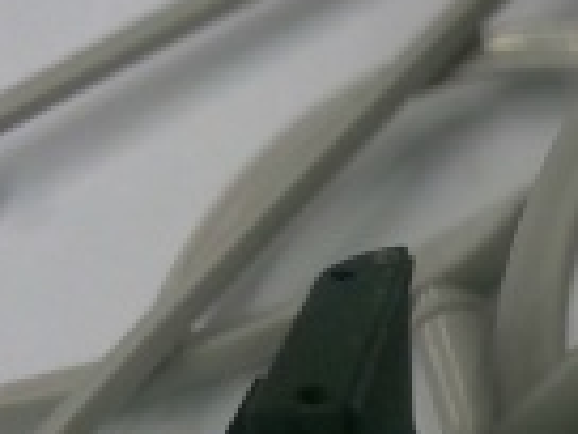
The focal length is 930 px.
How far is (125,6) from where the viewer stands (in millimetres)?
278

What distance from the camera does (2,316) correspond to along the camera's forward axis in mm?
237

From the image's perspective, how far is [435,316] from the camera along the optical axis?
6.35 inches

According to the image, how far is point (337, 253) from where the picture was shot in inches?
7.49

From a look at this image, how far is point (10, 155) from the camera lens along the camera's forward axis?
27.0 centimetres

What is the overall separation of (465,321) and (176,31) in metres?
0.125

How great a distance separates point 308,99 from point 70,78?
2.85 inches

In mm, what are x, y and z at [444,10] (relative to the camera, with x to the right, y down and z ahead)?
(34, -45, 200)

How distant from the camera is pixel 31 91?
0.262m

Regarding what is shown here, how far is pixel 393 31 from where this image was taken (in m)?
0.214

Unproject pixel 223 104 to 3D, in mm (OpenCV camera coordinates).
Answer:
(-14, -27, 233)

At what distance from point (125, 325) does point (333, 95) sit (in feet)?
0.221

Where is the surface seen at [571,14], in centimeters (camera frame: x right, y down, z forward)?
(5.8, -4.2, 18.6)

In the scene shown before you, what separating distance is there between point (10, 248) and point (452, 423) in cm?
14.0

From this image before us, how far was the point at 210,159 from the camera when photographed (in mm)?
225

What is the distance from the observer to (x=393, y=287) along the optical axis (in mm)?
95

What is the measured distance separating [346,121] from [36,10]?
141 millimetres
